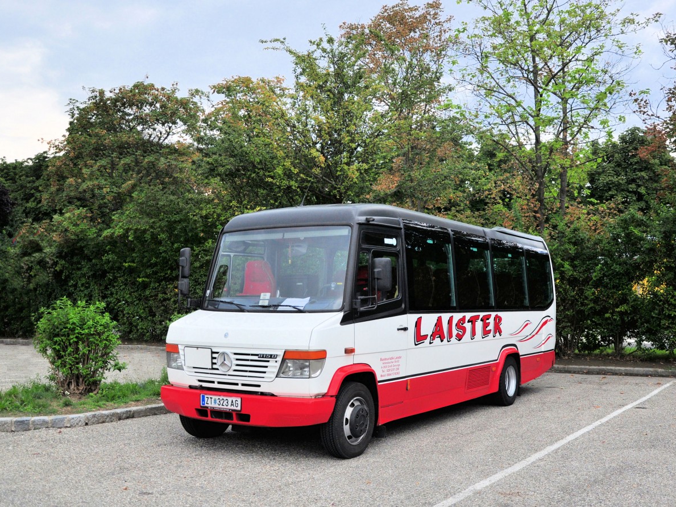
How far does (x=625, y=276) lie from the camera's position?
15837mm

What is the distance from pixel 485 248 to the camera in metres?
10.8

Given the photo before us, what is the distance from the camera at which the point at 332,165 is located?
19.4 m

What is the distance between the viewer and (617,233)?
629 inches

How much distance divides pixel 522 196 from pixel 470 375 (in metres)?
21.2

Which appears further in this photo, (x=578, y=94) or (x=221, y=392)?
(x=578, y=94)

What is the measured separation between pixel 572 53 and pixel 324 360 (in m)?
14.5

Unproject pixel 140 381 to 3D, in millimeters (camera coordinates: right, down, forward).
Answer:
(-3553, 2309, 11878)

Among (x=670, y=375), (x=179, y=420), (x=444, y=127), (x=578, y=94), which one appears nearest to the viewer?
(x=179, y=420)

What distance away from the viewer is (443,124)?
22.4 meters

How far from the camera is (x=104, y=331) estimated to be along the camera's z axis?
10.2 metres

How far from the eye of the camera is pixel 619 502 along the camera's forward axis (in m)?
5.41

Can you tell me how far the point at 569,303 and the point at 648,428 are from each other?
8.39 meters

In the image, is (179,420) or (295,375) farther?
(179,420)

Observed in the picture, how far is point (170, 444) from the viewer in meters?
7.70

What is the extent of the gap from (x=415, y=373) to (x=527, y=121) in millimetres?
12175

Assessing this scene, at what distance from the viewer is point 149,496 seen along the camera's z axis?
5.59 metres

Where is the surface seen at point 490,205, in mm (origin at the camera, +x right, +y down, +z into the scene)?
(7187, -2267, 31134)

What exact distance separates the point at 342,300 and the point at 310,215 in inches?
49.7

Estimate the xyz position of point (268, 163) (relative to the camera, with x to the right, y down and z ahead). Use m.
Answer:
(-2.08, -2.67, 19.67)

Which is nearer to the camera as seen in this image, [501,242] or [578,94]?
[501,242]

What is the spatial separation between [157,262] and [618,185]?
3101 centimetres

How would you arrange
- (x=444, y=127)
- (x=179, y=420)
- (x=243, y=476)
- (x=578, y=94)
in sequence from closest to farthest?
1. (x=243, y=476)
2. (x=179, y=420)
3. (x=578, y=94)
4. (x=444, y=127)
